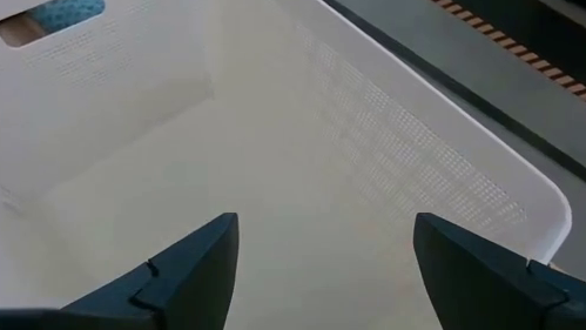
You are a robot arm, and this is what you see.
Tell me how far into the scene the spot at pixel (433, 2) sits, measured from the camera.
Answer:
1.949m
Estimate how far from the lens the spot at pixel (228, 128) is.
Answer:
0.448m
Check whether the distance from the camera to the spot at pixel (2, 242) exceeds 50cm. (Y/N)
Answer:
N
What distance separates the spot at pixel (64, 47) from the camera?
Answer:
0.303m
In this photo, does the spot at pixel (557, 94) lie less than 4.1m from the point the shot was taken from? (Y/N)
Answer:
Y
